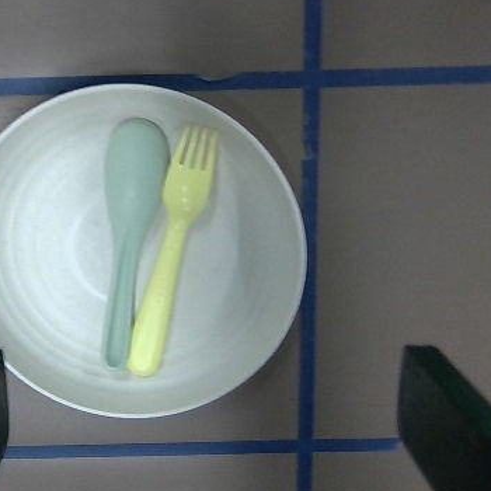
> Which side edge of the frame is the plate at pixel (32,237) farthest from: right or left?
Right
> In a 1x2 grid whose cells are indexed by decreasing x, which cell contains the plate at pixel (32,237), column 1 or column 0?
Column 1
